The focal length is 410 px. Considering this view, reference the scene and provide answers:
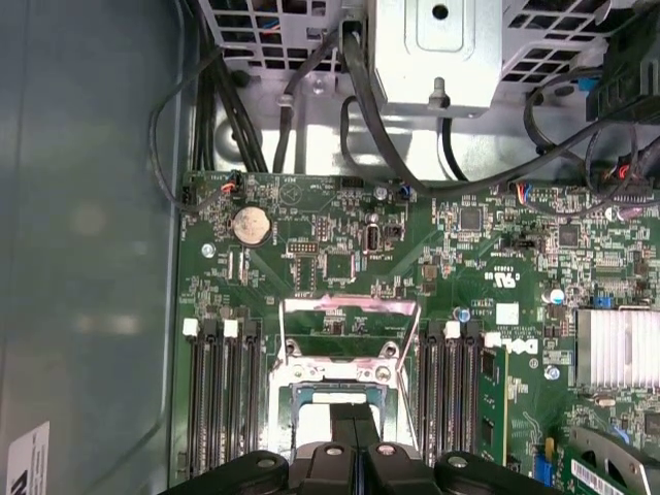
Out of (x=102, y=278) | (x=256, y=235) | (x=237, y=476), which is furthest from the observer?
(x=256, y=235)

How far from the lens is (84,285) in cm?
13.6

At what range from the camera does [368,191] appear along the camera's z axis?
0.231 metres

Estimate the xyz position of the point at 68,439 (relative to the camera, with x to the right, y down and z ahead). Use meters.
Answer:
(-0.083, 0.060, 0.130)

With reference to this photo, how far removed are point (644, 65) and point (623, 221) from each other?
0.103 metres

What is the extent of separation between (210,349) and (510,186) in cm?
18.4

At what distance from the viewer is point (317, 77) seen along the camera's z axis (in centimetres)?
24.2

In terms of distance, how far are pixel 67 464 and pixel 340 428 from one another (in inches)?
3.48

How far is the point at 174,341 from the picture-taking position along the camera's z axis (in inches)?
8.73

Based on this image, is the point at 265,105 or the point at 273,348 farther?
the point at 265,105

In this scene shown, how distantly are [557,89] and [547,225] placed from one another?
8.8 centimetres

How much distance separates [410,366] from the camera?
0.226 m

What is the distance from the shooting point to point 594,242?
23.5 cm

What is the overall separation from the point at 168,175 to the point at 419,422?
0.188 m

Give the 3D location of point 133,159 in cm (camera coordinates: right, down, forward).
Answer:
(-8.1, -3.9, 17.0)

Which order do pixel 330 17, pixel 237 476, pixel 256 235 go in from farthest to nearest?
pixel 256 235
pixel 330 17
pixel 237 476

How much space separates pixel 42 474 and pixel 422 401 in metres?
0.172

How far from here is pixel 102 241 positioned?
14.7cm

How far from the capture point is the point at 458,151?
24.7cm

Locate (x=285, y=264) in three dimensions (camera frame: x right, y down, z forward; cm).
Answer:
(-2.4, 0.7, 22.7)

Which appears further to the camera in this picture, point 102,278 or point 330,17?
point 330,17

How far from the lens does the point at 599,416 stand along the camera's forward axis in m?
0.230

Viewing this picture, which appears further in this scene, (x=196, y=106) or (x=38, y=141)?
(x=196, y=106)
